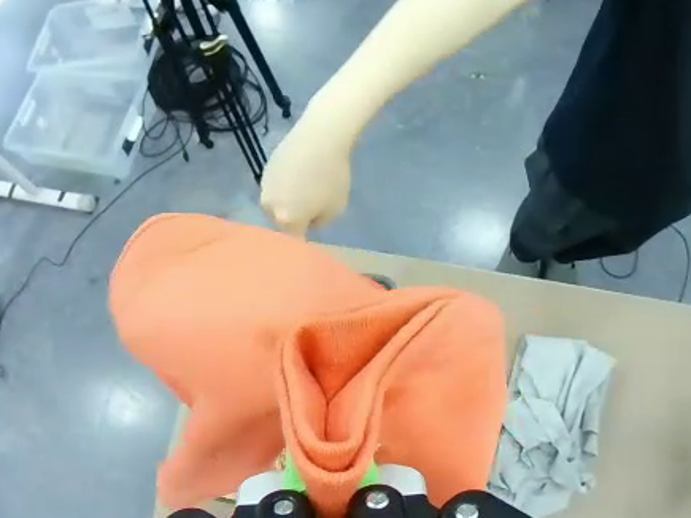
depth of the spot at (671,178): 0.81 m
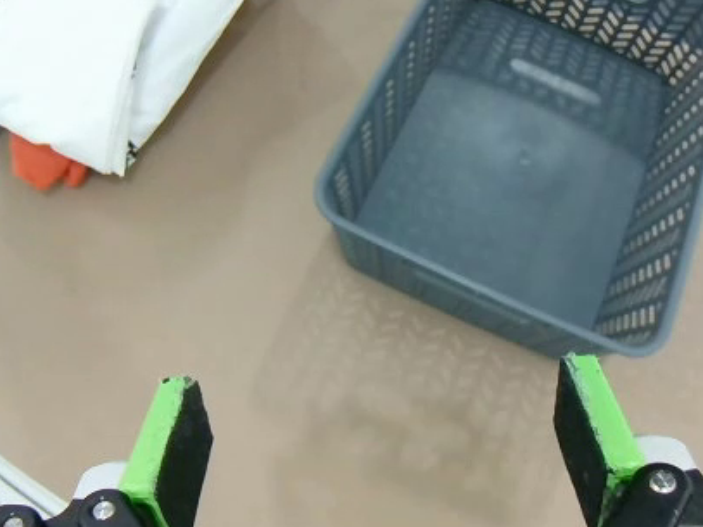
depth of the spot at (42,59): 0.41 m
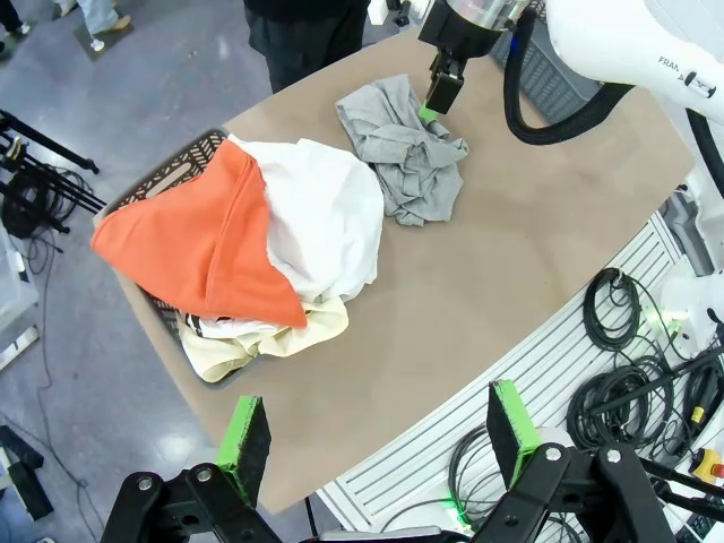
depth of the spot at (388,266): 0.64 m
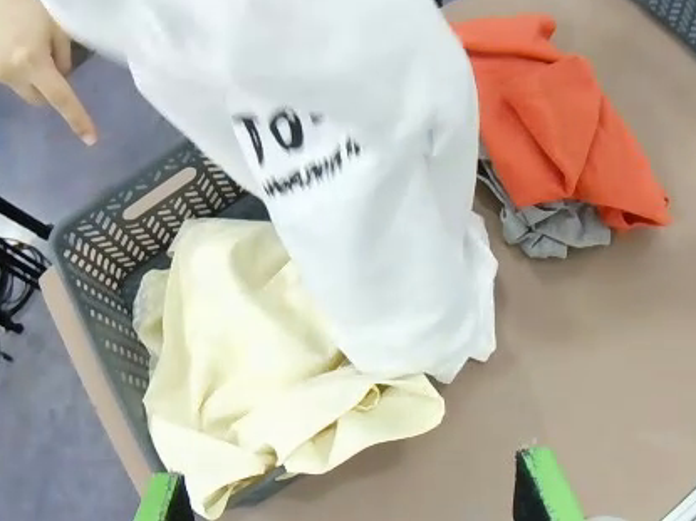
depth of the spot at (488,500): 0.50 m
